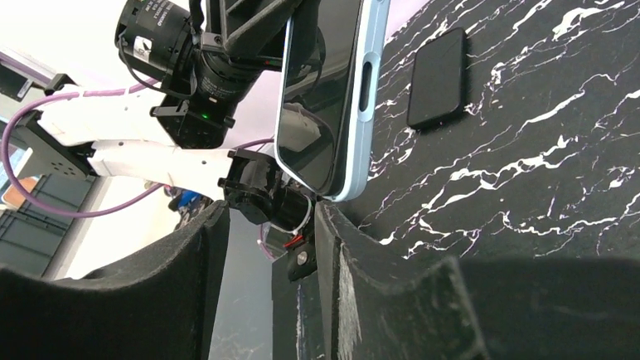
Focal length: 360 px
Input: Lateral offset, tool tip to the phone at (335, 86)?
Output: 0.028 m to the right.
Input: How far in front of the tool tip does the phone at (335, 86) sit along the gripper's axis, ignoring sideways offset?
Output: 0.041 m.
